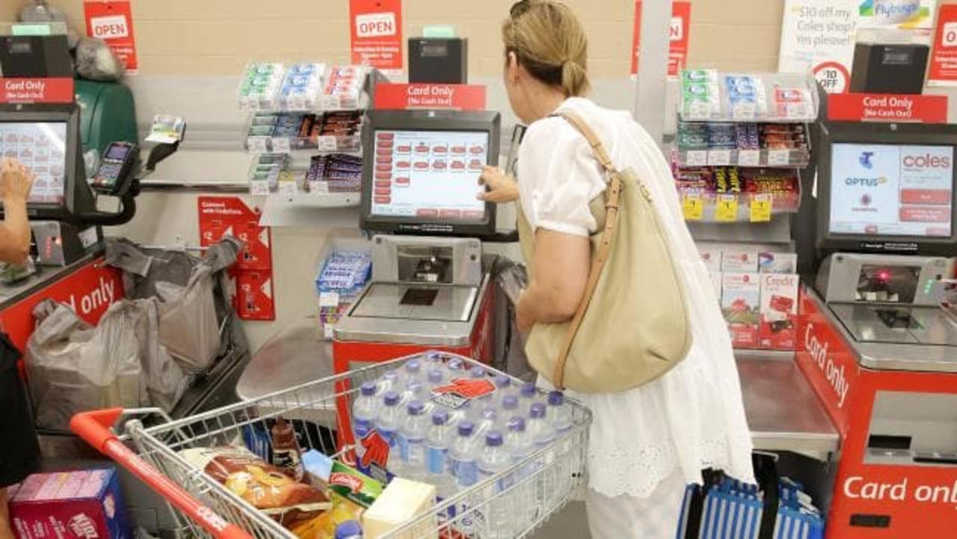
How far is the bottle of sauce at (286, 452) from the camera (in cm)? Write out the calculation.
Edge pixels: (282, 417), (288, 474)
Real size ≈ 12.7 cm
Size in the image = √((288 − 282)² + (474 − 417)²) = 57 px
Focal length ≈ 780 px
Distance from the camera = focal length × real size ÷ size in the image = 780 × 12.7 ÷ 57 = 173.8 cm
